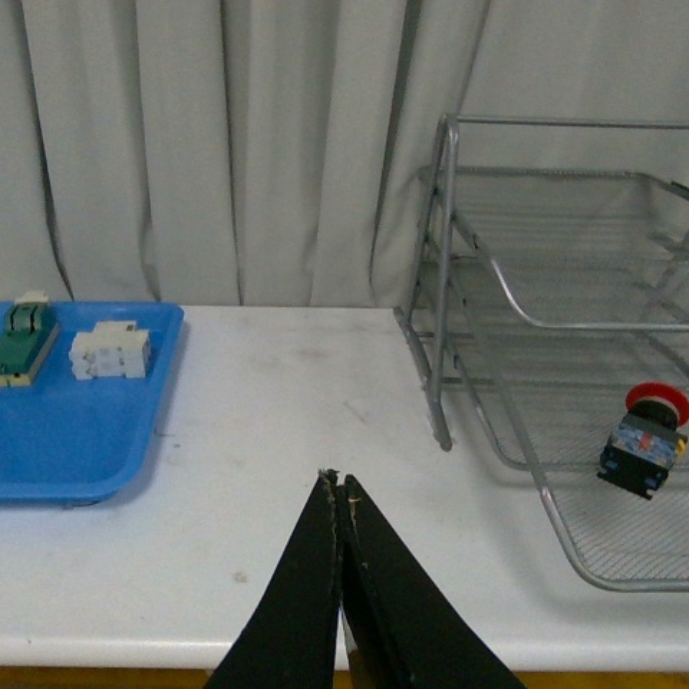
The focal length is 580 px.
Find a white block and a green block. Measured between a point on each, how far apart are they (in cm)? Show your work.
White block: pixel (111, 352), depth ≈ 59.7 cm
Green block: pixel (17, 346), depth ≈ 60.9 cm
Offset across the image ≈ 10.4 cm
Depth offset = 60.9 - 59.7 = 1.2 cm
Total distance = √(offset across the image² + depth offset²) = √(10.4² + 1.2²) = 10.5 cm
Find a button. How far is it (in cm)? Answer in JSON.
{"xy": [645, 441], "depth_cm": 34.2}
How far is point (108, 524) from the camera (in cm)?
43.5
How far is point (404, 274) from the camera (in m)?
0.716
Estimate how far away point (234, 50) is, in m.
0.591
